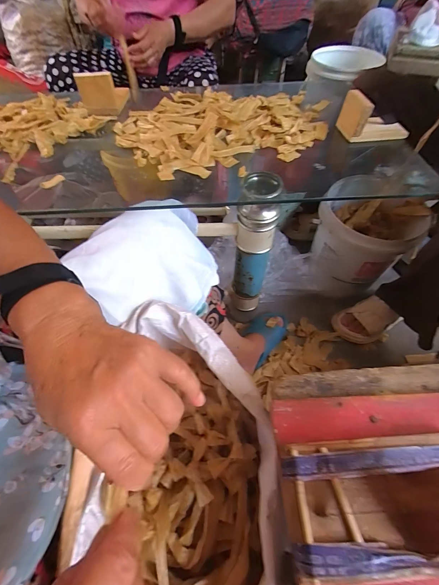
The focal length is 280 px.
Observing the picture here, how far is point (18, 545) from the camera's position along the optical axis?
0.246 metres

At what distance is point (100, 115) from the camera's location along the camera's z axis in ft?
1.936

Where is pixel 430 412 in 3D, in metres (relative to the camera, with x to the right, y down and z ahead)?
(0.206, 0.117, 0.284)

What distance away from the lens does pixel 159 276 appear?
1.445 feet

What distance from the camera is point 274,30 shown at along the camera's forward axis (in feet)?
4.207

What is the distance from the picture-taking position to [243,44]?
4.252ft

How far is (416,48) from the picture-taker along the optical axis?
839 mm

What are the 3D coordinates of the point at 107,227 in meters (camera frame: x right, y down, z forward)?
(-0.180, -0.105, 0.434)

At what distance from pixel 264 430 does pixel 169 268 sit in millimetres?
269

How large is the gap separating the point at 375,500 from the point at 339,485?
30 millimetres

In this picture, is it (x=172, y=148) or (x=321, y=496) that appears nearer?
(x=321, y=496)

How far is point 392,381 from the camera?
311 millimetres

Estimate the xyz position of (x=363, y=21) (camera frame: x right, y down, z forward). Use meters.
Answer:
(0.577, -1.093, 1.092)

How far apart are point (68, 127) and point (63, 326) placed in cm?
51.6

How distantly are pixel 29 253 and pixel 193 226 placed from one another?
0.333m

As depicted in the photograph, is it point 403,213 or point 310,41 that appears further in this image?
point 310,41

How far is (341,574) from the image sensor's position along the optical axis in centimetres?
20.2

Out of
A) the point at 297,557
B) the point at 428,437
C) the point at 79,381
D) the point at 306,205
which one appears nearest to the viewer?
the point at 79,381

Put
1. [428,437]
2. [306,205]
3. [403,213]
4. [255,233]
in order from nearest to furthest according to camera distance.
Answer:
[428,437] → [255,233] → [403,213] → [306,205]

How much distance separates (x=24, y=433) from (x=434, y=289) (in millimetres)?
736

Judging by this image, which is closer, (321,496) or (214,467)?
(321,496)

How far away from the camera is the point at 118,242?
420mm

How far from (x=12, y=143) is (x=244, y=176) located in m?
0.458
